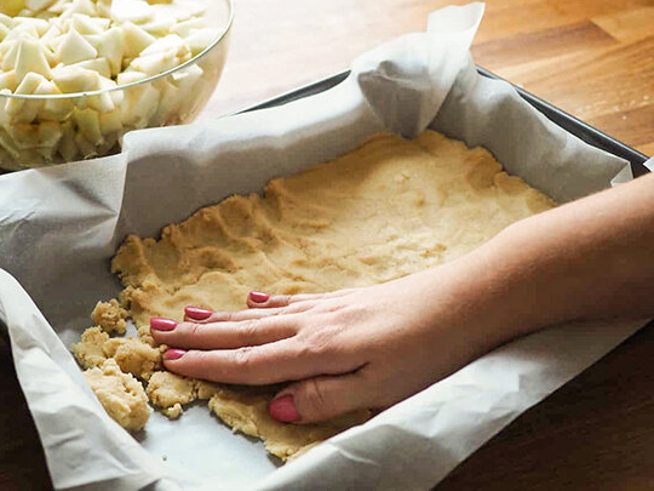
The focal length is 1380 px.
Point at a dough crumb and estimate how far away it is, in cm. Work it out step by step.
Pixel: (119, 394)
Edge pixels: (96, 367), (144, 424)
Span in the image = sqrt((144 - 96)**2 + (424 - 367)**2) = 75 px
Actual span ~ 3.8 cm
Depth = focal length * actual span / span in the image = 1380 * 3.8 / 75 = 69.9 cm
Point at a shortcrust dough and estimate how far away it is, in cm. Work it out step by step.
Pixel: (310, 255)
Edge pixels: (85, 364), (495, 164)
Span in the image = sqrt((495 - 85)**2 + (364 - 164)**2) = 456 px
Actual span ~ 27.4 cm
Depth = focal length * actual span / span in the image = 1380 * 27.4 / 456 = 82.9 cm
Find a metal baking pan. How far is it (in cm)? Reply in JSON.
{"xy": [556, 115], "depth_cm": 86.0}
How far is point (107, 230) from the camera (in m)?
0.795
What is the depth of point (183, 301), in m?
0.789
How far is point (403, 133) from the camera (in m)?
0.902
